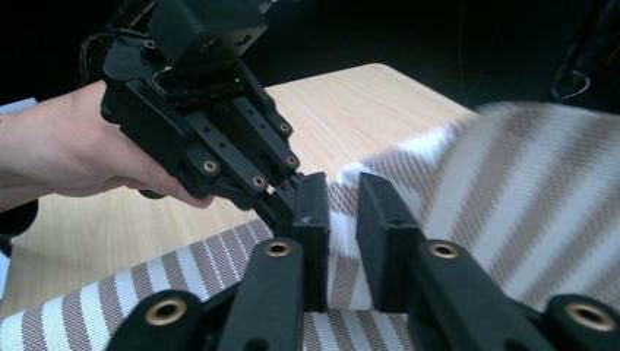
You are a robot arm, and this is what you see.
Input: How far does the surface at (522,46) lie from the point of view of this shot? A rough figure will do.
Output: 59 in
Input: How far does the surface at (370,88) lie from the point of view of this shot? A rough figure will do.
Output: 21 in
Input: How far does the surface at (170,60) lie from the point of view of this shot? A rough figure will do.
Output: 6 in
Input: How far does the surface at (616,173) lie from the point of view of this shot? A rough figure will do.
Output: 4 in
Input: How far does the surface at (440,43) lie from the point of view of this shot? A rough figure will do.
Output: 62 in
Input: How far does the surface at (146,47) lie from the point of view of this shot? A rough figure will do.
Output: 6 in
